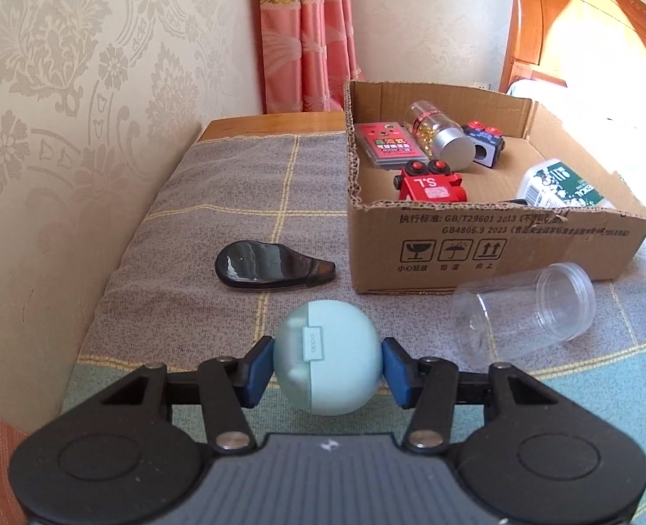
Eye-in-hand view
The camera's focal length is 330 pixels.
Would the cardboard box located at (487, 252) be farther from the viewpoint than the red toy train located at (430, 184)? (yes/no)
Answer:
No.
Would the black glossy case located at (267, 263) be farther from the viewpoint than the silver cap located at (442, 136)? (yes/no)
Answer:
No.
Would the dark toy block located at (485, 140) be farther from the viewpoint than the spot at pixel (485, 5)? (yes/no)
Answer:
No.
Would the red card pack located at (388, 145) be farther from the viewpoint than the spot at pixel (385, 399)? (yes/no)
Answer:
Yes.
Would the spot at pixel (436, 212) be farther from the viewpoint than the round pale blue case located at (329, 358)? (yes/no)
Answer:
Yes.
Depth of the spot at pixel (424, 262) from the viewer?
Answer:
0.200 metres.
